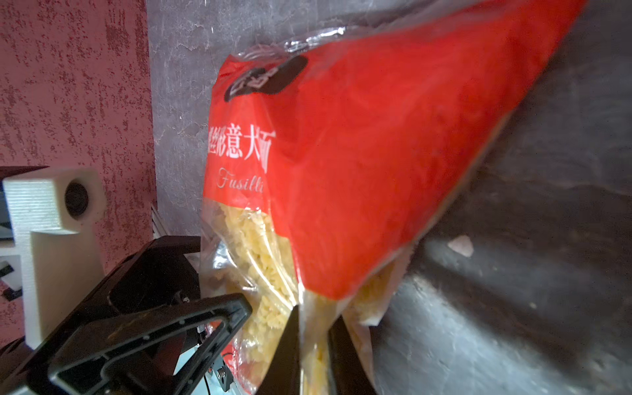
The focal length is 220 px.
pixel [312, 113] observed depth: 3.3 inches
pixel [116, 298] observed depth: 5.4 inches
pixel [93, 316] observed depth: 5.1 inches
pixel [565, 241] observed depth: 2.9 inches
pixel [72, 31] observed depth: 14.0 inches
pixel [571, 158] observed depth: 2.8 inches
